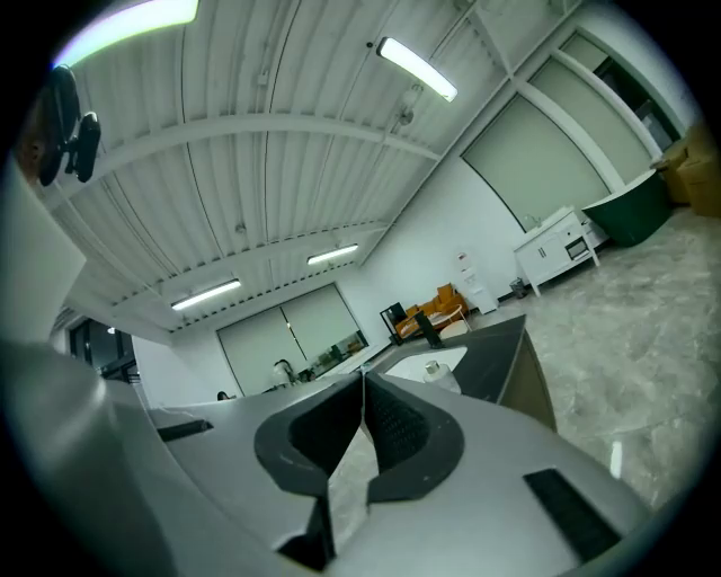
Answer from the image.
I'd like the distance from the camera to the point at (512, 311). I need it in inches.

82.5 in.

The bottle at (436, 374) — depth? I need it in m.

0.346 m.

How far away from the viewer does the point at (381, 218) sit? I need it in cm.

389.6 cm.

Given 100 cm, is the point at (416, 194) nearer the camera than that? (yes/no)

No.

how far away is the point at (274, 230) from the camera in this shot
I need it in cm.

242.3 cm.

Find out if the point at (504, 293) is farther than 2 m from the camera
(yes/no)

Yes.

